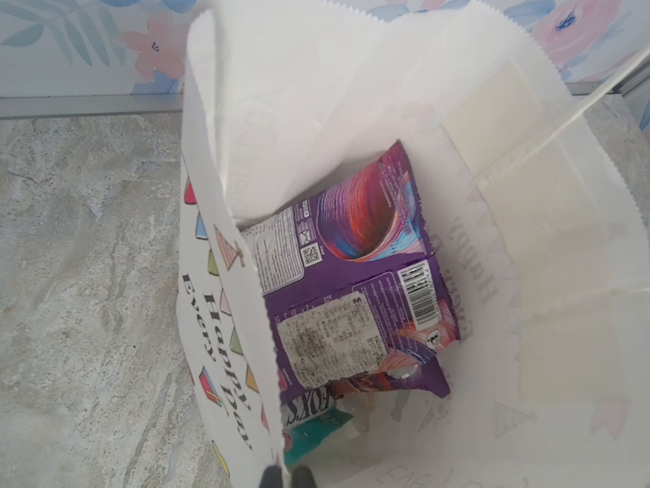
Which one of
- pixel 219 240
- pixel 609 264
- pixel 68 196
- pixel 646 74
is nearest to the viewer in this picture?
pixel 219 240

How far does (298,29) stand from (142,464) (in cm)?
31.5

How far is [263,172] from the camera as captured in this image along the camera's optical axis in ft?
0.71

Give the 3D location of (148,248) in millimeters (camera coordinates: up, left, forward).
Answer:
(-5, 173, 346)

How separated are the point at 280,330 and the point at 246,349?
0.424ft

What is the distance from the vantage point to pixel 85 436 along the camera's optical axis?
27.5 cm

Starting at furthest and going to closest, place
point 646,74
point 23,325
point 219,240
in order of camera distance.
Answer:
1. point 646,74
2. point 23,325
3. point 219,240

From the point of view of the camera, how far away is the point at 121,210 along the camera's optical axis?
0.35 metres

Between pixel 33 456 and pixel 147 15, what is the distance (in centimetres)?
37.6

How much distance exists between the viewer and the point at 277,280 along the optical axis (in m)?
0.24

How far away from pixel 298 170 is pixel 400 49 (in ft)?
0.28

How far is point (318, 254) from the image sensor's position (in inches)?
9.25

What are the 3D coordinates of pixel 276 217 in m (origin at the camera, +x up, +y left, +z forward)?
(0.016, 0.035, 0.255)

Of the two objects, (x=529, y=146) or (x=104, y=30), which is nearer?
(x=529, y=146)

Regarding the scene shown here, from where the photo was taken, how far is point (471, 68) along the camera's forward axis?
0.619 ft

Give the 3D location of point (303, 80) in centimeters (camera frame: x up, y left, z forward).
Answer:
(6.3, 1.0, 15.8)

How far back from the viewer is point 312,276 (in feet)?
0.76

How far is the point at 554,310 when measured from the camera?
188 millimetres

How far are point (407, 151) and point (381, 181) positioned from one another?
0.081ft

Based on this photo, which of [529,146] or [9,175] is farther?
[9,175]

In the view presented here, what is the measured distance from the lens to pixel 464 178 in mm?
223

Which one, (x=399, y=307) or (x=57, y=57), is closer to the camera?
(x=399, y=307)

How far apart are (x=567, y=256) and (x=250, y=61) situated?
16.5 cm
